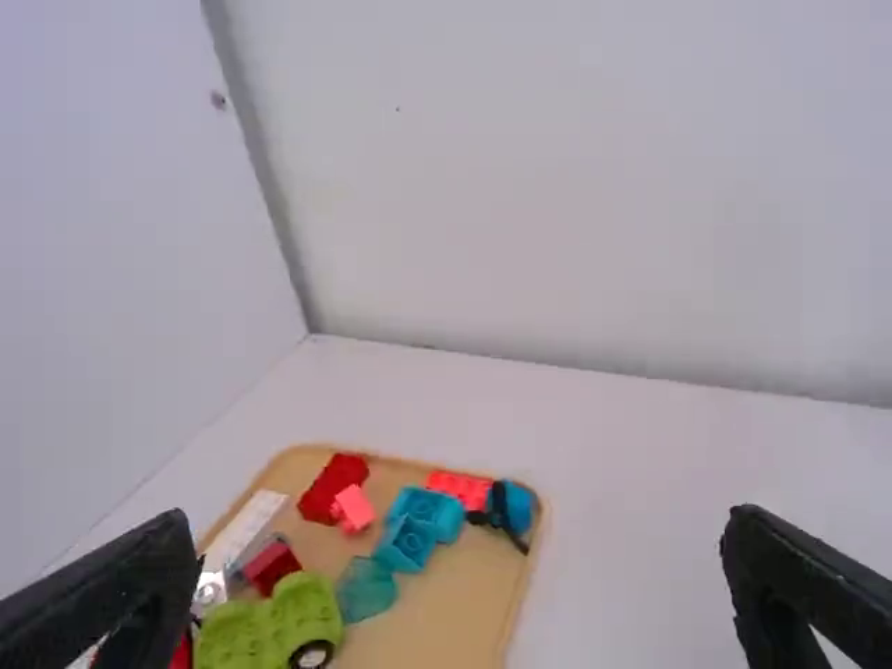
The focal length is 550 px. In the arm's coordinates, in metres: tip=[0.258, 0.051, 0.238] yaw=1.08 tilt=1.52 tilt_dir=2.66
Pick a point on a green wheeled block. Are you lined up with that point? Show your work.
Green wheeled block: pixel (266, 632)
Going straight down, the gripper lands: below the picture
Offset right in the picture ≈ -0.158 m
Offset up in the picture ≈ 0.152 m
Picture right, in the arm's axes = (cos(yaw), sin(yaw)) = (cos(1.08), sin(1.08)) = (0.471, 0.882)
Picture up, in the arm's axes = (-sin(yaw), cos(yaw)) = (-0.882, 0.471)
Move = offset right · picture right + offset up · picture up = -0.158 · (0.471, 0.882) + 0.152 · (-0.882, 0.471) = (-0.208, -0.068) m
New position = tip + move = (0.258, 0.051) + (-0.208, -0.068) = (0.050, -0.017) m
Distance to move = √((-0.208)² + (-0.068)²) = 0.219 m
Lined up (within 0.02 m)? 0.219 ≥ 0.02, so no
